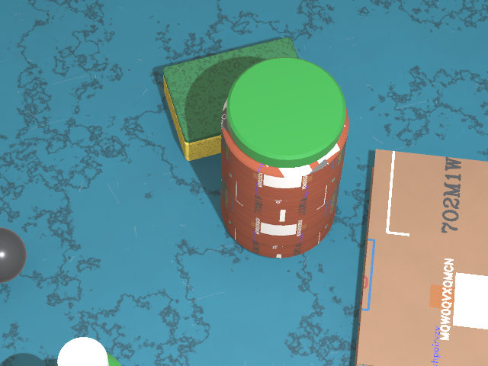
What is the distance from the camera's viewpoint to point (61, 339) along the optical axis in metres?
1.036

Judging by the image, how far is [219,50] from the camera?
1149 mm

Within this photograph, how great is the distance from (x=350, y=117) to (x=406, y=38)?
85 millimetres

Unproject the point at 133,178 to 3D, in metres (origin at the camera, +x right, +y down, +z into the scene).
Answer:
(-0.083, -0.004, 1.096)

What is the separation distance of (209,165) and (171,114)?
0.174 ft

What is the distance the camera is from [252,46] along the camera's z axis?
3.643 ft

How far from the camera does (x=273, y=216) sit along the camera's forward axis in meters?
1.002

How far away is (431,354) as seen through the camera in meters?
1.004

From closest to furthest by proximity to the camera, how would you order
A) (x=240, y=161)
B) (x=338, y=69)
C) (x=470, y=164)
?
(x=240, y=161) → (x=470, y=164) → (x=338, y=69)

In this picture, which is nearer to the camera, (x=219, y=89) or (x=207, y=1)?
(x=219, y=89)

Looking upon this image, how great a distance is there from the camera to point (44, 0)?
116.8 cm

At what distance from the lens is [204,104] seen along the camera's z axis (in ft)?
3.563

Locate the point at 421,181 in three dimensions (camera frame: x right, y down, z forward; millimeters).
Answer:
(129, -1, 1066)

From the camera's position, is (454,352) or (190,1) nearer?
(454,352)

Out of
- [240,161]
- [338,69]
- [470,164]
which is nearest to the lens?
[240,161]

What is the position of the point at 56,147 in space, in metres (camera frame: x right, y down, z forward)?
(-0.141, -0.027, 1.107)

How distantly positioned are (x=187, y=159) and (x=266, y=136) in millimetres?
169

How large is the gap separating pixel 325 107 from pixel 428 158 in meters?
0.151

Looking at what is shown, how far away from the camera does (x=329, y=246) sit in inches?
42.22

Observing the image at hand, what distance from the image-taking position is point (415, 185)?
1064 mm

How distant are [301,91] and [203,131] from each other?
0.452ft

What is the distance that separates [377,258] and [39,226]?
248 millimetres
